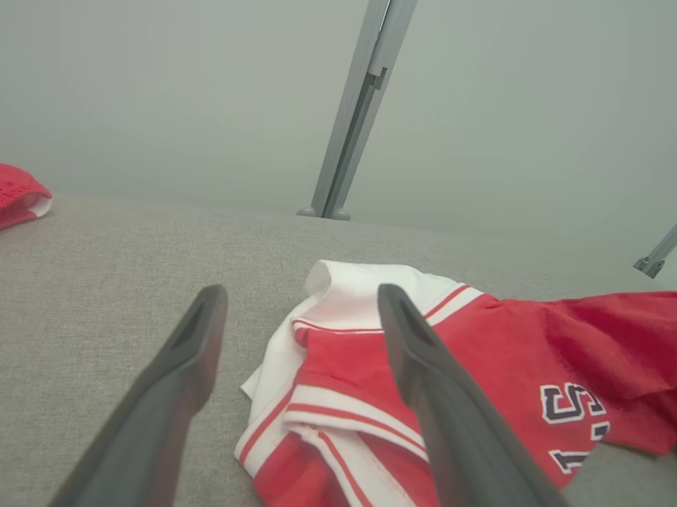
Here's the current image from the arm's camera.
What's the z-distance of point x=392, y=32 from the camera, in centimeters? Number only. 59.2
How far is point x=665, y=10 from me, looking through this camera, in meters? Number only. 0.692
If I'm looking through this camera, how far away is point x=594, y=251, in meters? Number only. 1.014
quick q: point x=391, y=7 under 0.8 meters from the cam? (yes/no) yes
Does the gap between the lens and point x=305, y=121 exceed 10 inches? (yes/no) yes
